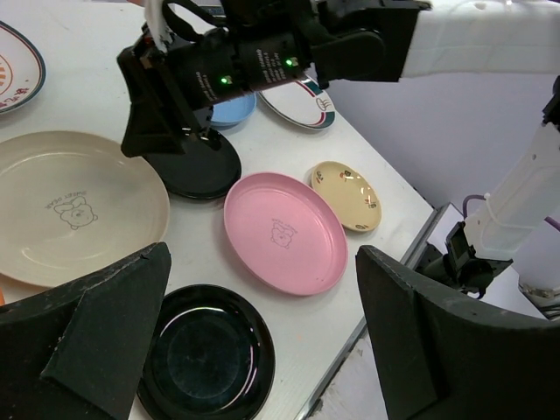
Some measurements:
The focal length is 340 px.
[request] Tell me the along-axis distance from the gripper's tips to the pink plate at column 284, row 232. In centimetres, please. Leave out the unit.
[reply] 22.2
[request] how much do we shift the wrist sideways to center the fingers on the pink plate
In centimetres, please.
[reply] right: 2.1
